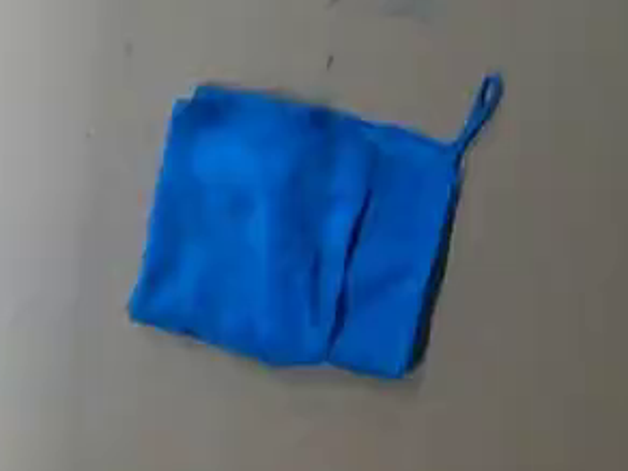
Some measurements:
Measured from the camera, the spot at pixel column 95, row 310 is 0.492 meters away.
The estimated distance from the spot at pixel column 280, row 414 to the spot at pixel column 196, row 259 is 0.109 meters.
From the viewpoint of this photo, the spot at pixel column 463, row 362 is 0.510 meters away.
